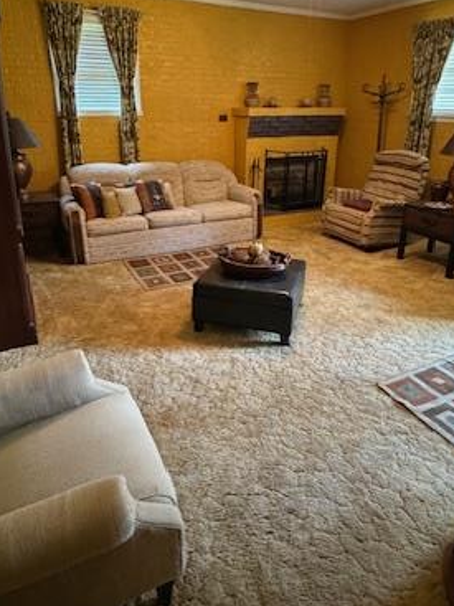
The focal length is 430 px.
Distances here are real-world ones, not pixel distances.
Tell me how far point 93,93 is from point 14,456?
4459 millimetres

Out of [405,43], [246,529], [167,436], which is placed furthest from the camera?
[405,43]

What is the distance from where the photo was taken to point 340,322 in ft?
10.8

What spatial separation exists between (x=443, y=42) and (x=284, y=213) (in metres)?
2.80

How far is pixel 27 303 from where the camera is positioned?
288cm

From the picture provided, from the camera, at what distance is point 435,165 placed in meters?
5.12

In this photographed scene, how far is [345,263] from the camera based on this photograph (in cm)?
445

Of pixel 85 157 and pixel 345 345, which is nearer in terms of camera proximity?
pixel 345 345

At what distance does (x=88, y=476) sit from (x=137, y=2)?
5150 millimetres

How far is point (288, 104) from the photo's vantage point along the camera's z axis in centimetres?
595

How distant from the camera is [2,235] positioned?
265 cm

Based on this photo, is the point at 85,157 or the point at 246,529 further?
the point at 85,157

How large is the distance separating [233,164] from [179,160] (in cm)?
81

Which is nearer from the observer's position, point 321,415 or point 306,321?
point 321,415

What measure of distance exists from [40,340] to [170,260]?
1.78 m

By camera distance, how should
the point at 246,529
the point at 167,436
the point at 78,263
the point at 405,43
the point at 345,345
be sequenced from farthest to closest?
the point at 405,43 → the point at 78,263 → the point at 345,345 → the point at 167,436 → the point at 246,529

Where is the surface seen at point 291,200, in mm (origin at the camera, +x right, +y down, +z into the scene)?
(962, -1564, 6223)

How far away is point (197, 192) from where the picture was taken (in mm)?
5145

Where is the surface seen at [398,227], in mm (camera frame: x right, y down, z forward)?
(1982, -908, 4839)

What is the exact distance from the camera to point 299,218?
19.5ft

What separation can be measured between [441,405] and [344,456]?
2.42ft

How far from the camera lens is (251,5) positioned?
202 inches

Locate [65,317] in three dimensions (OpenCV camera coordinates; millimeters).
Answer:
(-1238, 85, 3340)
